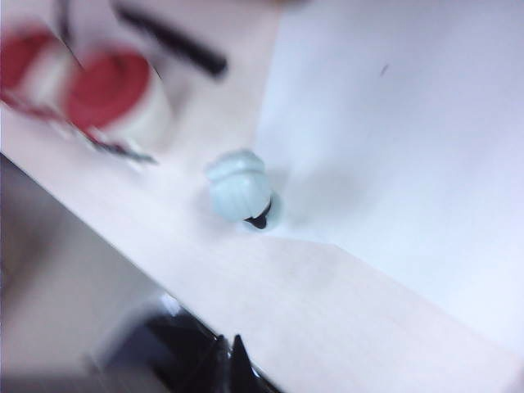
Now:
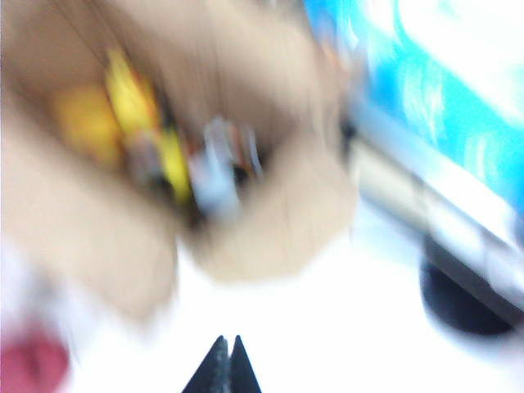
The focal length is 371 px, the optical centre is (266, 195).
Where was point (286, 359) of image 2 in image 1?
[384, 94]
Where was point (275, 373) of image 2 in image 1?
[372, 109]
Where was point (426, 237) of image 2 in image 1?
out of view
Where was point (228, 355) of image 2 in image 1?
on the gripper
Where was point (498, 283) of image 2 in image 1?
out of view
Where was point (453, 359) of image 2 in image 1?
out of view
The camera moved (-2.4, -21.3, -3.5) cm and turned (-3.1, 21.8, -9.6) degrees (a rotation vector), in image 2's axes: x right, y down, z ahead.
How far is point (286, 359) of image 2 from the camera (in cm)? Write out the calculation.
Match in image 1: (384, 94)
Lens distortion: small
With the camera's turn undone = (384, 94) rotated by (3.1, -21.8, 9.6) degrees = (256, 87)
Shift in y = 87 − 359 = -272 px
Pixels from centre = 87 − 195 = -108 px
Depth = (focal length × move down − pixels from centre × move ahead) ÷ shift = (371 × (-21.3) − (-108) × (-3.5)) ÷ (-272) = (-7902.3 − 378) ÷ (-272) = -8280.3 ÷ (-272) = 30.4 cm
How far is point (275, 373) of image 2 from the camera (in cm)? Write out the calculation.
Match in image 1: (372, 109)
Lens distortion: small
With the camera's turn undone = (372, 109) rotated by (3.1, -21.8, 9.6) degrees = (243, 98)
Shift in y = 98 − 373 = -275 px
Pixels from centre = 98 − 195 = -97 px
Depth = (focal length × move down − pixels from centre × move ahead) ÷ shift = (371 × (-21.3) − (-97) × (-3.5)) ÷ (-275) = (-7902.3 − 339.5) ÷ (-275) = -8241.8 ÷ (-275) = 30.0 cm
